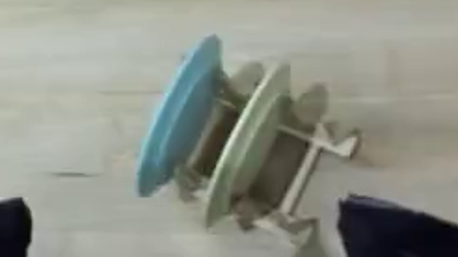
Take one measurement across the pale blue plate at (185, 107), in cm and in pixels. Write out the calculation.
True span: about 10.8 cm
Edge pixels: (141, 196), (219, 41)
Span in pixels = sqrt((219 - 141)^2 + (196 - 41)^2) = 174 px
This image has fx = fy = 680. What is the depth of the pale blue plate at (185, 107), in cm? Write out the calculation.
Depth = focal length * true span / span in pixels = 680 * 10.8 / 174 = 42.2 cm
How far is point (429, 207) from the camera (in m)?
0.45
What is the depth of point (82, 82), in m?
0.55
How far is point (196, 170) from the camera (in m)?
0.49
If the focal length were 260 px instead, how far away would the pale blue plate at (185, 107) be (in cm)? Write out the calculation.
Depth = focal length * true span / span in pixels = 260 * 10.8 / 174 = 16.1 cm
